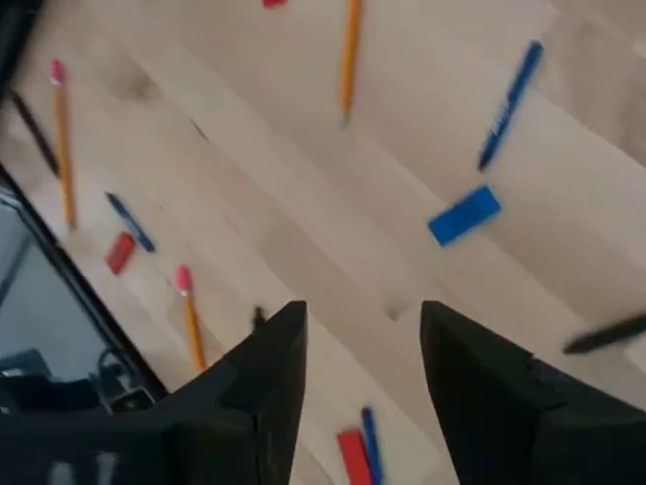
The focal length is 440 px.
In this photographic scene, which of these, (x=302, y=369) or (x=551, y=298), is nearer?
(x=302, y=369)

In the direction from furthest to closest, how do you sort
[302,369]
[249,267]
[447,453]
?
[249,267], [447,453], [302,369]

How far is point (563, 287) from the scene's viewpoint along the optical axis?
0.280 meters

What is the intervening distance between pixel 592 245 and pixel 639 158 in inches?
2.30

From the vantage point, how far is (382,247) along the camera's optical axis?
336mm

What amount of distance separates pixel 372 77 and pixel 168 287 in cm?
28.3

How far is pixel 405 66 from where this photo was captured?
0.320 meters

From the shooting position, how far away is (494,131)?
292mm

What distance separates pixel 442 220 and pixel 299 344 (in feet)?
0.802

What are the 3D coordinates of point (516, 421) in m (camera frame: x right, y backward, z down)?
(0.031, -0.068, 0.028)

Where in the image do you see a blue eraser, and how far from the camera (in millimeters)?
(463, 214), 302 millimeters

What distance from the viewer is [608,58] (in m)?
0.261

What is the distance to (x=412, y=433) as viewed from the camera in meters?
0.334

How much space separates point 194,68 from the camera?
413mm

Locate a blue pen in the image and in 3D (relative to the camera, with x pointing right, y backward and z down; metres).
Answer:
[516,92], at (0.128, -0.284, -0.099)

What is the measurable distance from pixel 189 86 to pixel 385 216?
0.234 m

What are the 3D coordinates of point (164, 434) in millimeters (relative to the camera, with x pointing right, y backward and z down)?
(-13, -35, 15)

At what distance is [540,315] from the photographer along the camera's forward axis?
0.287 meters

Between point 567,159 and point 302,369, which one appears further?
point 567,159
